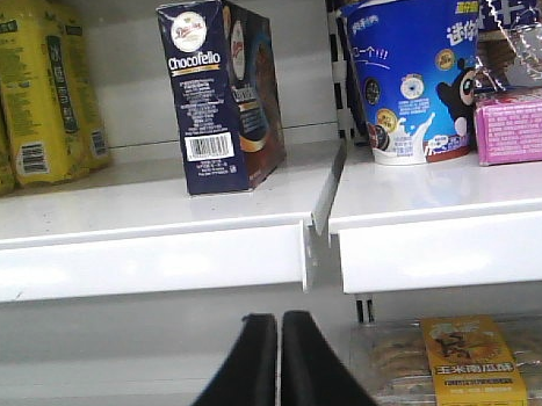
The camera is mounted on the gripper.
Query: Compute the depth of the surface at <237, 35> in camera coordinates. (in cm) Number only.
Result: 37.2
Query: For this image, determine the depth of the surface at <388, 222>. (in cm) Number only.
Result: 25.7
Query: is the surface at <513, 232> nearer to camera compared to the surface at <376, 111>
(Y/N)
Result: Y
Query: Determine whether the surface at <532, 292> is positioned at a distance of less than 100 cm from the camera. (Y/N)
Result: Y
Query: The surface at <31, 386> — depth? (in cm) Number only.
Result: 77.0
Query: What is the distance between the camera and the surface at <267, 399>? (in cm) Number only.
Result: 8.4
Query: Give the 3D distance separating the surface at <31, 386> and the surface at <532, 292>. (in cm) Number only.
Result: 63.8
